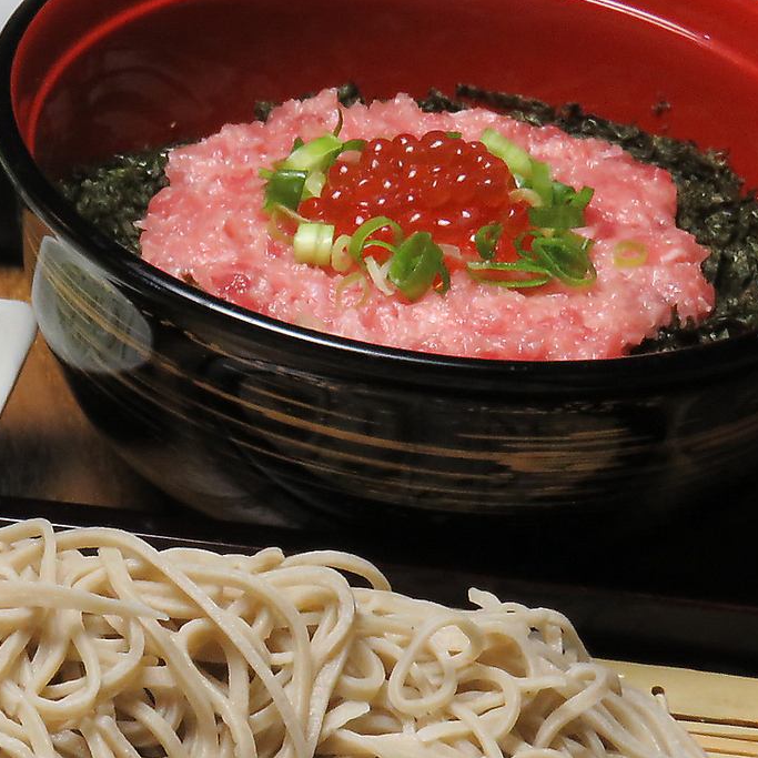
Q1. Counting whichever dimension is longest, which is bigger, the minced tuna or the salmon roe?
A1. the minced tuna

